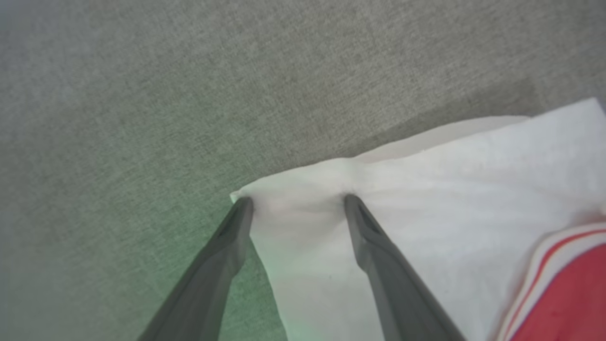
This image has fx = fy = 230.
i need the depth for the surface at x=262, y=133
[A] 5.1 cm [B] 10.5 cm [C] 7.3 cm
[B] 10.5 cm
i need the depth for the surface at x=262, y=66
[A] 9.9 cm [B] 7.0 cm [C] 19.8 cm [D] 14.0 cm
[A] 9.9 cm
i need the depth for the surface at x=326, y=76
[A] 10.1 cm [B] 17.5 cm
[A] 10.1 cm
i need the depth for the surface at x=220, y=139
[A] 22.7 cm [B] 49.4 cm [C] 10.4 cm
[C] 10.4 cm
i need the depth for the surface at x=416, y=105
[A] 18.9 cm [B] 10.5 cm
[B] 10.5 cm
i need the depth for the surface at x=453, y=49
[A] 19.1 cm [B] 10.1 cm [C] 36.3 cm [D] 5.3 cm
[B] 10.1 cm
